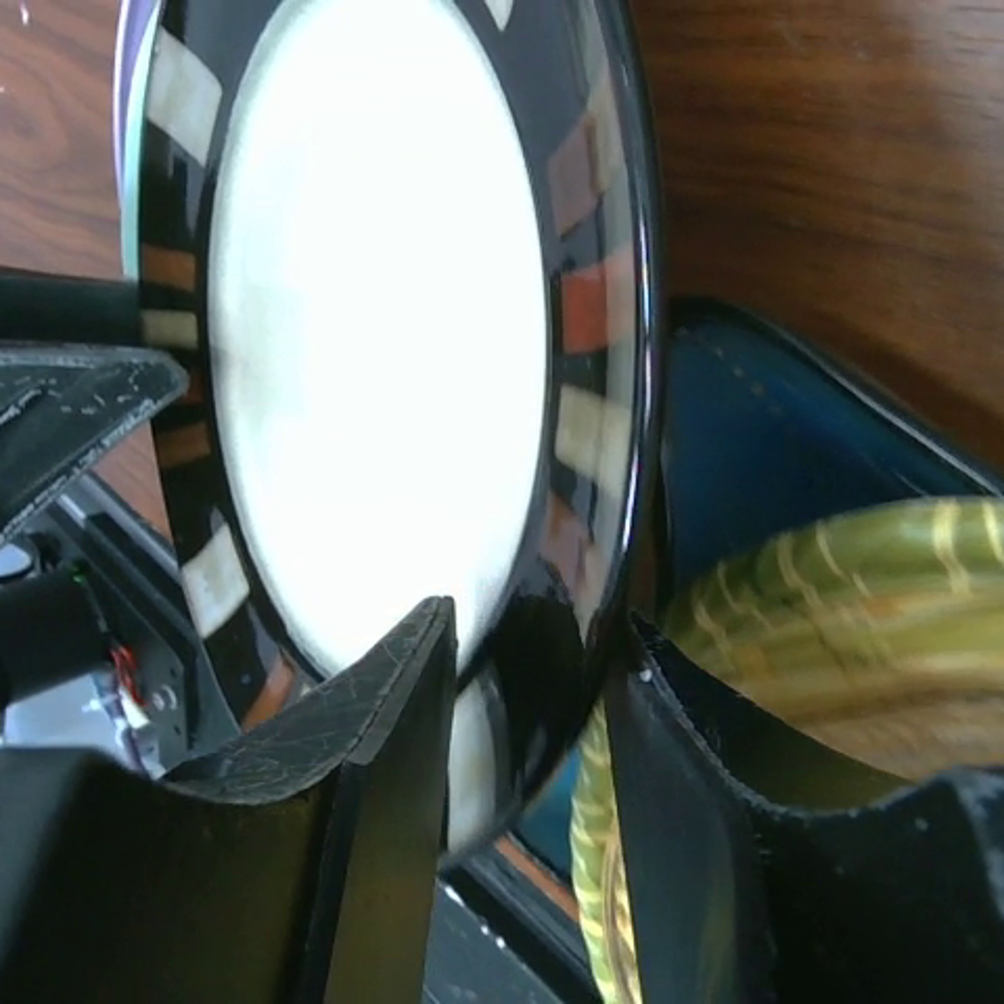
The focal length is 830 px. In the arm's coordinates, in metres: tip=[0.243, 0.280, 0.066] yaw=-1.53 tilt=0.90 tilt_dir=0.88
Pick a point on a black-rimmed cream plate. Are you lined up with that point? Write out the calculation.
Black-rimmed cream plate: at (398, 262)
Going straight down, the gripper lands at: (525, 614)
Error right in the picture ≈ -0.059 m
Error up in the picture ≈ 0.060 m
Picture right, in the arm's axes = (cos(yaw), sin(yaw)) = (cos(-1.53), sin(-1.53)) = (0.041, -0.999)
Picture up, in the arm's axes = (-sin(yaw), cos(yaw)) = (0.999, 0.041)
Move = error right × picture right + error up × picture up = -0.059 × (0.041, -0.999) + 0.060 × (0.999, 0.041) = (0.058, 0.061) m
Goal = tip + move = (0.243, 0.280) + (0.058, 0.061) = (0.301, 0.341) m
Distance to move = √(0.058² + 0.061²) = 0.084 m
Lined up (within 0.02 m)? 0.084 ≥ 0.02, so no
